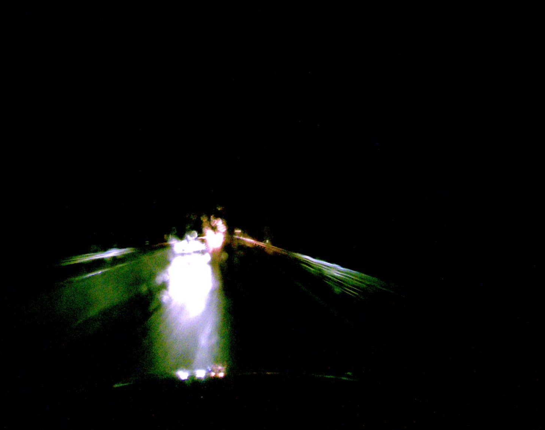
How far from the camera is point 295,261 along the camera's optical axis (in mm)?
15078

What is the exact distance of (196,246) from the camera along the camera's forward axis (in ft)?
86.0

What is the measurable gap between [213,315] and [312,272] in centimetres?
618

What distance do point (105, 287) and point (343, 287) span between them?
5.38 meters

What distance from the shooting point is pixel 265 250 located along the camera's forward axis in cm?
2679

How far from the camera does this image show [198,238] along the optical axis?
26.2 metres

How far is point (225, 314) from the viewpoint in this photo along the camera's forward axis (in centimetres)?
678

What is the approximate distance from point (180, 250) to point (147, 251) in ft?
7.80

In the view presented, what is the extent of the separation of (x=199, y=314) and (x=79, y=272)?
7.59ft

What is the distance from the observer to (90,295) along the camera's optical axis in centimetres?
616

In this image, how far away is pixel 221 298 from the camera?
8.37 m

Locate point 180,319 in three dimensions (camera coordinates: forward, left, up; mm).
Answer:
(6423, 1681, -1891)

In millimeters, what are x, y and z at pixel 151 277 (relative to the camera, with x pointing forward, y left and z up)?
(12370, 4294, -2197)

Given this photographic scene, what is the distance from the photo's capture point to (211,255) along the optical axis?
26000 mm

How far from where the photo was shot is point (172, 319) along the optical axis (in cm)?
636

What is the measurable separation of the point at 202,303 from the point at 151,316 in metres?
1.49

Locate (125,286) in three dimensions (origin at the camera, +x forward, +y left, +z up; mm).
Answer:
(10260, 4362, -2093)

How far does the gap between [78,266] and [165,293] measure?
338 centimetres
